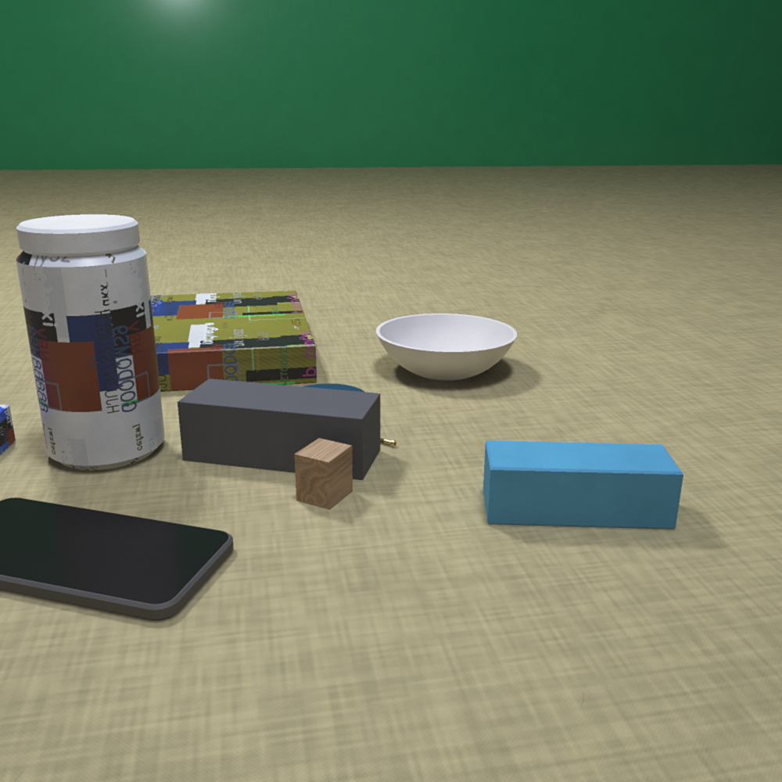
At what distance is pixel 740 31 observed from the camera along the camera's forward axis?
3.009 m

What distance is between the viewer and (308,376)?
2.070 ft

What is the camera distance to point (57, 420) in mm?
466

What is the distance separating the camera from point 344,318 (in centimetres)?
82.8

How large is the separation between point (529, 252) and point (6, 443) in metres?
0.890

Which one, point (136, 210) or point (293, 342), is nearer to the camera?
point (293, 342)

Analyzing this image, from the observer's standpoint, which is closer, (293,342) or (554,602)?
(554,602)

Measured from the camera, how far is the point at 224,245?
1262mm

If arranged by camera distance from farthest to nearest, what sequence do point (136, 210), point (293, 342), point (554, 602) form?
point (136, 210) > point (293, 342) > point (554, 602)

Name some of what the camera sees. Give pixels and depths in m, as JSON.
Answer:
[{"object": "bowl", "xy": [447, 339], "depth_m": 0.704}, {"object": "phone", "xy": [105, 557], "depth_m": 0.372}]

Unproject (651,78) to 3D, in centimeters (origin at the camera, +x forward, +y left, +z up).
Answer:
(300.4, -101.0, 121.0)

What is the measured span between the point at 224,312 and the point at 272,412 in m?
0.279

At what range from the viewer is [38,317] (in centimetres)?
44.5

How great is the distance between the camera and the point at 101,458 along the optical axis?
1.549ft

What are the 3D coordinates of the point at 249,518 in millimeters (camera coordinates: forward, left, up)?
(426, 77, -70)

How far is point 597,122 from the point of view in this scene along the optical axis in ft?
9.910

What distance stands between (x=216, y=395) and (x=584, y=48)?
9.425 ft

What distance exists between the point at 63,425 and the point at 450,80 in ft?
8.854
